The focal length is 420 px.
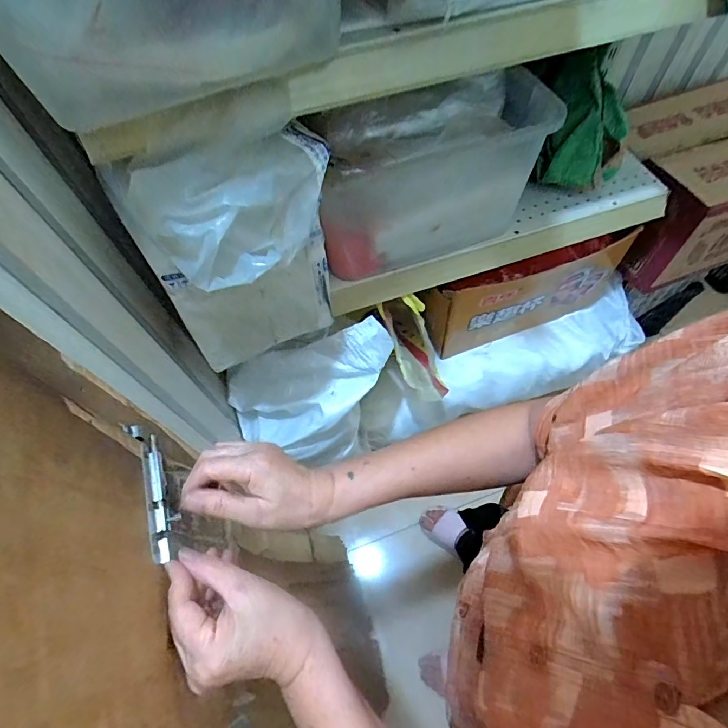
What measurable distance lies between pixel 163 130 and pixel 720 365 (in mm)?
476

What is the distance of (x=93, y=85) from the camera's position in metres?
0.335

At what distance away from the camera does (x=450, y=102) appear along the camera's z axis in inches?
22.98

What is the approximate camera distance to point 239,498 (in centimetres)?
33.9

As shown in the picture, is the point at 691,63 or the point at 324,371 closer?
the point at 324,371

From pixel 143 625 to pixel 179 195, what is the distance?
0.345 metres

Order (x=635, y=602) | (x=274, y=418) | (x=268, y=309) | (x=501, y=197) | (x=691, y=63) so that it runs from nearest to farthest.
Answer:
1. (x=635, y=602)
2. (x=268, y=309)
3. (x=501, y=197)
4. (x=274, y=418)
5. (x=691, y=63)

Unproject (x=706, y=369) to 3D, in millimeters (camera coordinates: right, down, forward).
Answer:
(207, 3, 255)

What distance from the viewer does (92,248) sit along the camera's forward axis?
0.452 metres

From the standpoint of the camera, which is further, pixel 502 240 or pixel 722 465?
pixel 502 240

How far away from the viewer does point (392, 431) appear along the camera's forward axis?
1083 millimetres

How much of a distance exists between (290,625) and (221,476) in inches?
4.78

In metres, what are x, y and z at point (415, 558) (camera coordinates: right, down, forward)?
(0.154, 0.576, 1.253)

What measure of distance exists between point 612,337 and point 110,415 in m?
1.161

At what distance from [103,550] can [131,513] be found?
1.96 inches

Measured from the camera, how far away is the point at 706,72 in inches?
39.04

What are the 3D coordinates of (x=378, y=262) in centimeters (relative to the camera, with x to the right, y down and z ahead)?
(2.5, -16.7, 69.7)

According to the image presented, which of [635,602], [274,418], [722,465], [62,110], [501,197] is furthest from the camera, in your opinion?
[274,418]

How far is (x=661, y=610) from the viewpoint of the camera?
21.4 cm

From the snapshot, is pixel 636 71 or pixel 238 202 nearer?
pixel 238 202

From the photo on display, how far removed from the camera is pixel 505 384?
1096 millimetres

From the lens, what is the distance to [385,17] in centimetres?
40.8

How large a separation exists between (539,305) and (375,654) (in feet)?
3.141
